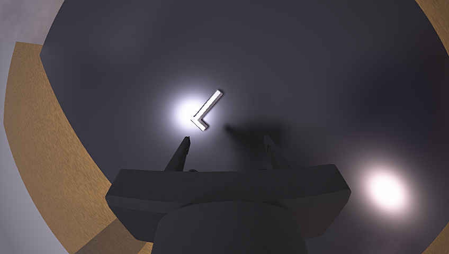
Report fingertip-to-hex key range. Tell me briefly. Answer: The fingertips are 5.0cm from the hex key.
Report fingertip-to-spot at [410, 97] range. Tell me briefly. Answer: The fingertips are 23.4cm from the spot at [410, 97].
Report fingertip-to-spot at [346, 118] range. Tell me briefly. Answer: The fingertips are 12.9cm from the spot at [346, 118].
